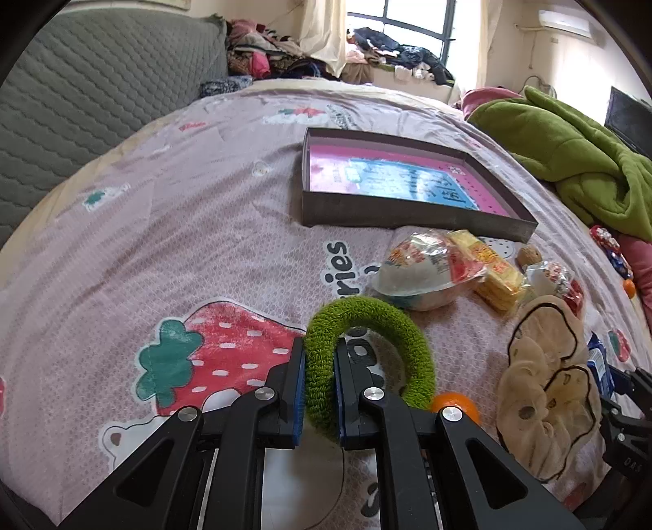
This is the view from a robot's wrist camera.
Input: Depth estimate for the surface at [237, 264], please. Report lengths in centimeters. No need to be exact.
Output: 18 centimeters.
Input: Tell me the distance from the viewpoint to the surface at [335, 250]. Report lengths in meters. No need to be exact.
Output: 0.20 meters.
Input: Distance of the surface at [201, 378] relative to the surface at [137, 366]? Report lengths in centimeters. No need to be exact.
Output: 5 centimeters.
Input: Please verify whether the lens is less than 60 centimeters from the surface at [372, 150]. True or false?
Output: True.
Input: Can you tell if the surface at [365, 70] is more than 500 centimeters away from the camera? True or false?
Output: False.
